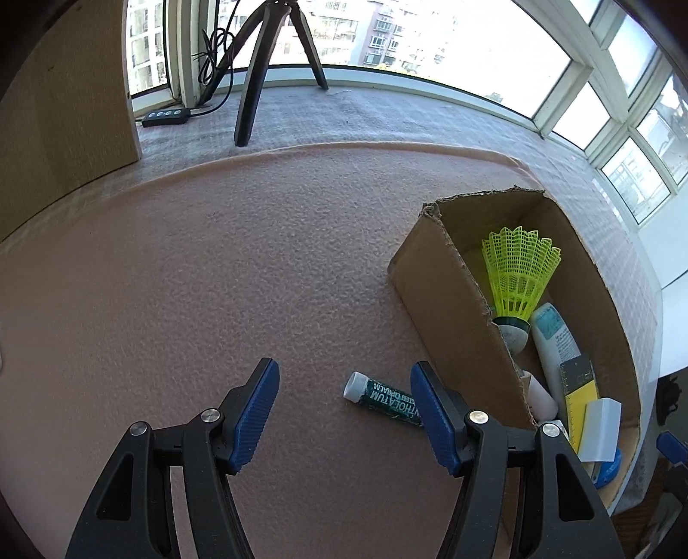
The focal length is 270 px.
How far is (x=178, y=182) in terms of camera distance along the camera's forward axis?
0.177 m

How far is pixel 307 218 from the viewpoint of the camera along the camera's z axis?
0.605ft

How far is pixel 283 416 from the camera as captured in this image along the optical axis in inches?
4.97

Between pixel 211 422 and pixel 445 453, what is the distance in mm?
74

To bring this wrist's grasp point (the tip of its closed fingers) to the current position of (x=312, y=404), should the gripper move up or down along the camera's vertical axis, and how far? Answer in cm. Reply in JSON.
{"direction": "down", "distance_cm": 2.5}

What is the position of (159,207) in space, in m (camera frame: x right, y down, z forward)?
(-0.147, -0.068, 0.163)

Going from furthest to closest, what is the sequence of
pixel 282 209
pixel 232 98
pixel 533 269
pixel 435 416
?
1. pixel 232 98
2. pixel 282 209
3. pixel 533 269
4. pixel 435 416

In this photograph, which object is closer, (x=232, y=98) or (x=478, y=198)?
(x=478, y=198)

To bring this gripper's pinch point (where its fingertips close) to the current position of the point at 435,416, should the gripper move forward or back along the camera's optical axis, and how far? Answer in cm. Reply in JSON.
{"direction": "back", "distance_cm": 4.8}

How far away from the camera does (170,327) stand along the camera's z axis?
0.431 feet

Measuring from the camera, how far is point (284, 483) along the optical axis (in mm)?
110

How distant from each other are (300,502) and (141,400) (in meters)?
0.105

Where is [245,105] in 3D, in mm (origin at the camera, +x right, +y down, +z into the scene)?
(-94, -176, 189)

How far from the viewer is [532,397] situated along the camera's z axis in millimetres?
131

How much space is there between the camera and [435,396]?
0.291ft

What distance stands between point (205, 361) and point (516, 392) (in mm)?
157

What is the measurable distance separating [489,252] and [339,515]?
19.2 cm

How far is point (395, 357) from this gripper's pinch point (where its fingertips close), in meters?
0.038

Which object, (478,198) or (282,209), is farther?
(282,209)

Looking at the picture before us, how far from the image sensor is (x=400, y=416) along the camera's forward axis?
127mm

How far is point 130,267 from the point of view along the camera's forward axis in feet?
0.455

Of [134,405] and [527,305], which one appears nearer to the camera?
[134,405]

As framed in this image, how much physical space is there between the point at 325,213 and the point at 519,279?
143mm

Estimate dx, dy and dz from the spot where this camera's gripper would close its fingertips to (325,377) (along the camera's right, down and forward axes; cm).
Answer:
(-1.1, 1.1, 1.0)

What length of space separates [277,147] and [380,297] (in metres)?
0.174

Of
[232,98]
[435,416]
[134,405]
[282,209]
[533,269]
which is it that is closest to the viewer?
[435,416]

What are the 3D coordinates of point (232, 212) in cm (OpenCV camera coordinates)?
(-8.2, -5.9, 17.4)
